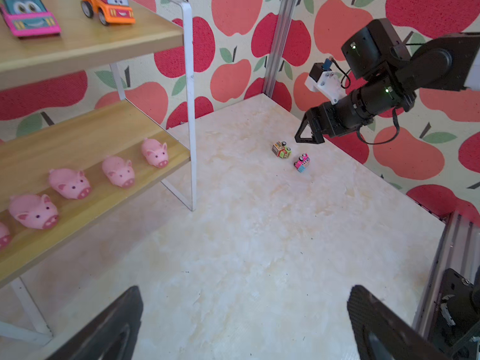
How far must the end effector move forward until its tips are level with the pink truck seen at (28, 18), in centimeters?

approximately 12.9 cm

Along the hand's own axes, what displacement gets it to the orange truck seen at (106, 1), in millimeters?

124 mm left, then 132 mm up, then 179 mm forward

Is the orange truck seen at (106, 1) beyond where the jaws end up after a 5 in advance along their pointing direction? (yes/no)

yes

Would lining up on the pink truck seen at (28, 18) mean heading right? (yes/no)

no

